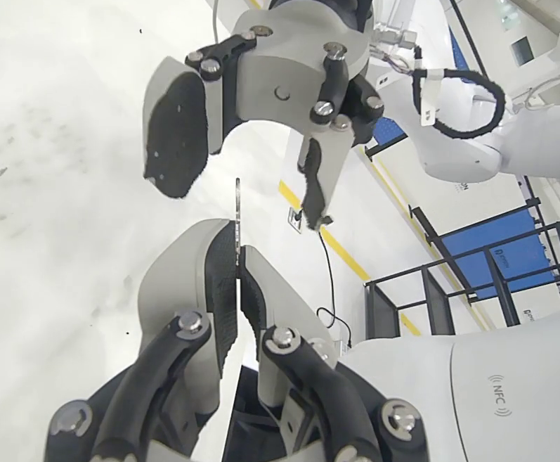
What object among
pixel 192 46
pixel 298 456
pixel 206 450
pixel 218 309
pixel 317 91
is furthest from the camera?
pixel 192 46

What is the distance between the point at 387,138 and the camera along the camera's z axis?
3439 millimetres

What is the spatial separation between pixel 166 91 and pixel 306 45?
82 millimetres

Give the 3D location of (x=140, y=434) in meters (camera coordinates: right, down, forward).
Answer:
(-0.028, 0.040, 0.061)

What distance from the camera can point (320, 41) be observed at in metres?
0.177

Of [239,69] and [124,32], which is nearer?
[239,69]

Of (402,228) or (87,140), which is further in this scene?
(402,228)

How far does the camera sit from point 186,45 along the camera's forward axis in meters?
0.446

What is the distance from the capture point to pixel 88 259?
229 mm

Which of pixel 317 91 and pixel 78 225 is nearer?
pixel 317 91

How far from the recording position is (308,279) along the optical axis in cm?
185.9

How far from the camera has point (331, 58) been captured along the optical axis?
0.163 m

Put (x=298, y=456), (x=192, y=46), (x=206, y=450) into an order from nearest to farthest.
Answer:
(x=298, y=456), (x=206, y=450), (x=192, y=46)

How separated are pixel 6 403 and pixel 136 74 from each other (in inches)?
12.43

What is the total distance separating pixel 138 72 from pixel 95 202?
0.174m

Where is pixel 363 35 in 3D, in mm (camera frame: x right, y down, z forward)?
(44, -104, 188)

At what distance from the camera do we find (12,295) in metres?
0.180

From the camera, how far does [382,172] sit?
12.833 feet

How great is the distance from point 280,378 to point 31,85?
0.287 m

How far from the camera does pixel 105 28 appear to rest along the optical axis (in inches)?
12.91

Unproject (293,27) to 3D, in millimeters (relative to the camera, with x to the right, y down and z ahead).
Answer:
(7, -107, 182)

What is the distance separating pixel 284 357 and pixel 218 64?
0.136 metres

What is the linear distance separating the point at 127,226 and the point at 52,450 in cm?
22.5
